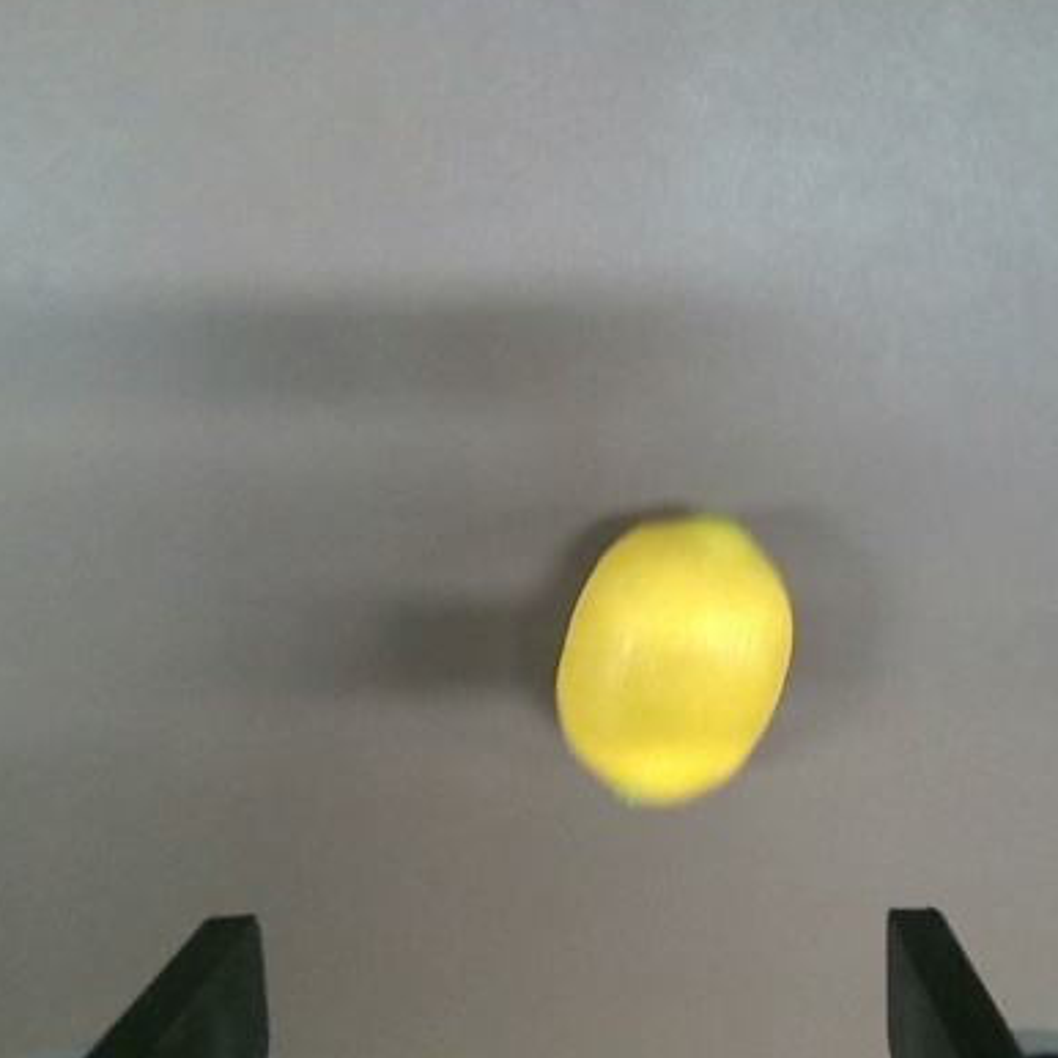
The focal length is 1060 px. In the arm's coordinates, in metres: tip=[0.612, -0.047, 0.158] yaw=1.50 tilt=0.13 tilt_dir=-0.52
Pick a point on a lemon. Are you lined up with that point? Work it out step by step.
Lemon: pixel (681, 629)
Spot straight below the gripper: (626, 668)
Error right in the picture ~ 0.014 m
Error up in the picture ~ 0.010 m
Picture right, in the arm's axes = (cos(yaw), sin(yaw)) = (cos(1.50), sin(1.50)) = (0.071, 0.997)
Picture up, in the arm's axes = (-sin(yaw), cos(yaw)) = (-0.997, 0.071)
Move = error right * picture right + error up * picture up = 0.014 * (0.071, 0.997) + 0.010 * (-0.997, 0.071) = (-0.009, 0.015) m
Target = tip + move = (0.612, -0.047) + (-0.009, 0.015) = (0.603, -0.032) m
Length of the move = sqrt((-0.009)**2 + 0.015**2) = 0.017 m
Lined up (within 0.02 m)? 0.017 < 0.02, so yes
